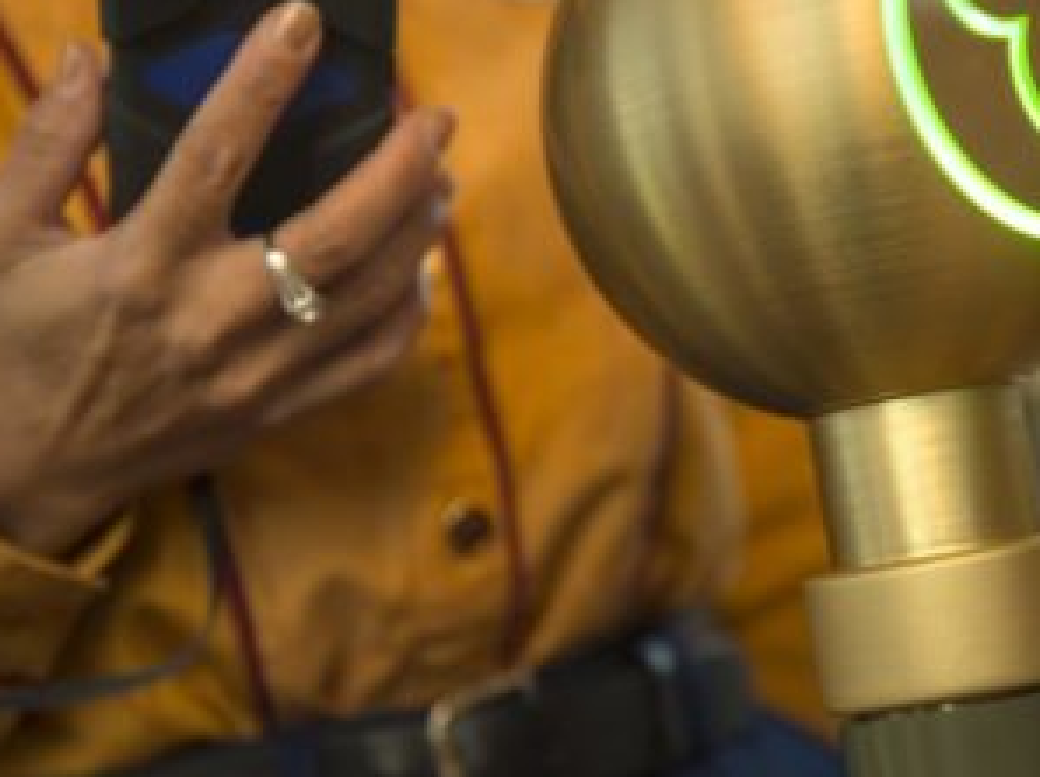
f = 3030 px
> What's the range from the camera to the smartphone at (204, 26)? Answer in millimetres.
From the viewpoint of this photo, the smartphone at (204, 26) is 867 mm away.
